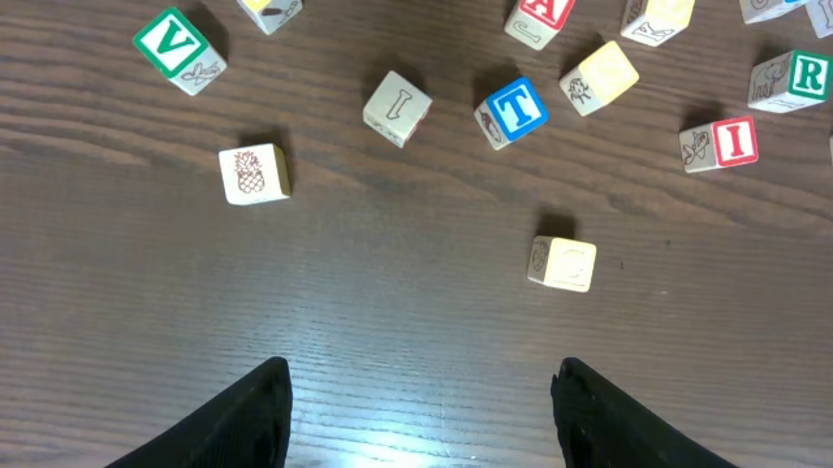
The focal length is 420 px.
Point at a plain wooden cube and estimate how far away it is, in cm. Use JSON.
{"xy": [253, 164], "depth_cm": 23.6}
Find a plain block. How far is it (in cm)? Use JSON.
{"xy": [397, 105], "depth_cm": 24.5}
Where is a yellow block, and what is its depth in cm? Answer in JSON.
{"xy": [608, 72], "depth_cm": 25.8}
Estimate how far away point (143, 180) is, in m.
0.26
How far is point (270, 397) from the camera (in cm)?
8.2
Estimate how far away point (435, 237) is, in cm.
28.0
